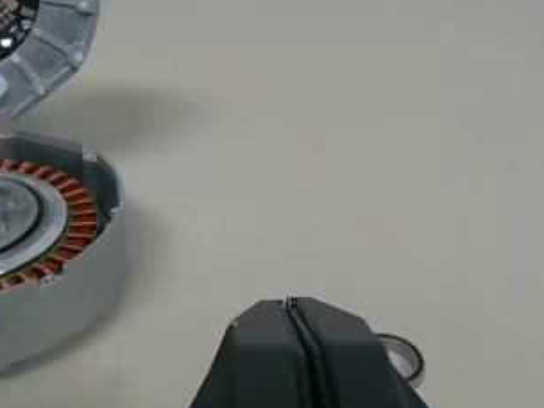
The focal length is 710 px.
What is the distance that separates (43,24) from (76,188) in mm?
56

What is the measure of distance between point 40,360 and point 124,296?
0.101ft

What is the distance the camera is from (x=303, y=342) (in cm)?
8.0

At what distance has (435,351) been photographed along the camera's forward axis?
0.18 meters

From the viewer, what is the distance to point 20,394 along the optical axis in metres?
0.17

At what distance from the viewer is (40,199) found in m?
0.20

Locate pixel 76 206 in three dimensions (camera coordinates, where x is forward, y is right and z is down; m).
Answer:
(0.207, -0.059, 0.001)

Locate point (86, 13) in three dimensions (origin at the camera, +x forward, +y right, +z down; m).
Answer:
(0.227, -0.060, -0.062)

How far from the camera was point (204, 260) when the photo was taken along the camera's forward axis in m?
0.21

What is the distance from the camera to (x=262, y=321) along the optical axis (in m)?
0.09

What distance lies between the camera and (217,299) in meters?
0.20

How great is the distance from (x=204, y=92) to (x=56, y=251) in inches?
5.42

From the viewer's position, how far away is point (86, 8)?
0.23 metres

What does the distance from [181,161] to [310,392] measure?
0.19 m

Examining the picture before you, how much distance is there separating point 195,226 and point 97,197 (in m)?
0.03

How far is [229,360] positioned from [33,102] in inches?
6.95

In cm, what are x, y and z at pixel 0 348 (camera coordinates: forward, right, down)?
(16.9, -6.8, 3.6)

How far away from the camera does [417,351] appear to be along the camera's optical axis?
18.2 centimetres
